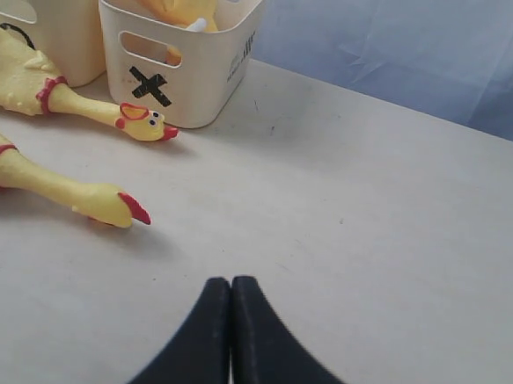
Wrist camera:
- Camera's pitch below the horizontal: 43°
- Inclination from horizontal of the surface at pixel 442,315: 0°
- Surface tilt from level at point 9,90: 48°
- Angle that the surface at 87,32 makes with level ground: 82°
